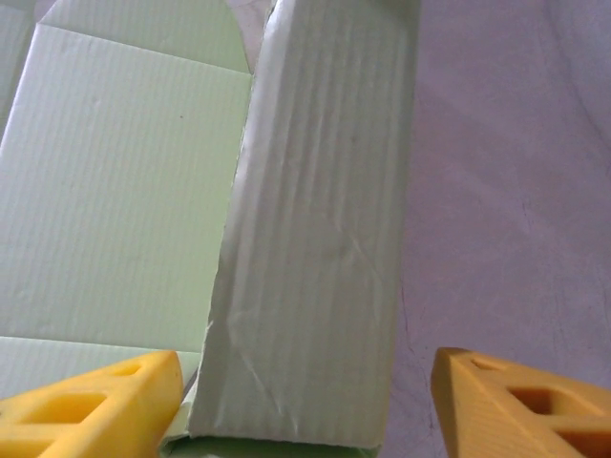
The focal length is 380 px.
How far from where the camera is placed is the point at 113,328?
0.523 ft

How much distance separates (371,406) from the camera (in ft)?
0.25

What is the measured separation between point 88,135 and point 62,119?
0.01m

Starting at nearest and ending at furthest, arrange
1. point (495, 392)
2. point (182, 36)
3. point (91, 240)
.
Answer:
point (495, 392)
point (91, 240)
point (182, 36)

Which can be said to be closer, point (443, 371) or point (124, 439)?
point (124, 439)

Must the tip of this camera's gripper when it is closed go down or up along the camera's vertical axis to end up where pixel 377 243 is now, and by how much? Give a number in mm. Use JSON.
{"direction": "up", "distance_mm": 32}

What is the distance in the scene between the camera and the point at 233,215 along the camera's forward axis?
0.08 metres

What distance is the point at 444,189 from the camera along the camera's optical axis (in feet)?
0.66

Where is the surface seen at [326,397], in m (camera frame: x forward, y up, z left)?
(0.074, -0.033, -0.005)

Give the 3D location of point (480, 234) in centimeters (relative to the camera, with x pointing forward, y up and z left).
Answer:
(20.0, -0.2, -9.6)

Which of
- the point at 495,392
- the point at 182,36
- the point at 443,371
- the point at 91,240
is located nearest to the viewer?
the point at 495,392

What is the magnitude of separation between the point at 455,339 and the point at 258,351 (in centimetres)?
14.5

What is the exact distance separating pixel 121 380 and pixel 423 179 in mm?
171

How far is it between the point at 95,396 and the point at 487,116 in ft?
0.75

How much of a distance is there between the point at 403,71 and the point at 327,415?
0.262ft

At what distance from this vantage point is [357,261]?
81 millimetres

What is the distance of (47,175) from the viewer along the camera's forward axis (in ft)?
0.54

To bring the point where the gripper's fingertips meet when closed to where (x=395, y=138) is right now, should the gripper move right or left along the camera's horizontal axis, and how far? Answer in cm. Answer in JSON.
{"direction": "right", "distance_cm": 2.1}

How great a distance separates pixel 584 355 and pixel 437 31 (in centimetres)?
19.8

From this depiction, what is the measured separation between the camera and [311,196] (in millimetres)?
82

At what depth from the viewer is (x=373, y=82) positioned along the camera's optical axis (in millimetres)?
89

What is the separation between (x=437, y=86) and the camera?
21.3 centimetres

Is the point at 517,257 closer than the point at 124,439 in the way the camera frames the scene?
No

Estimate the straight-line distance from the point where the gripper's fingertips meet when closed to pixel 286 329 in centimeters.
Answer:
2.3

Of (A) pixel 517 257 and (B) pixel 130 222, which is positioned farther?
(A) pixel 517 257

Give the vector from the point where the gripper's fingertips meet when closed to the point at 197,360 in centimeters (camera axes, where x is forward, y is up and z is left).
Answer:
(7.0, -2.1, 4.7)

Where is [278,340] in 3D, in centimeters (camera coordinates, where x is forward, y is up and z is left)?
(7.5, -2.2, 0.5)
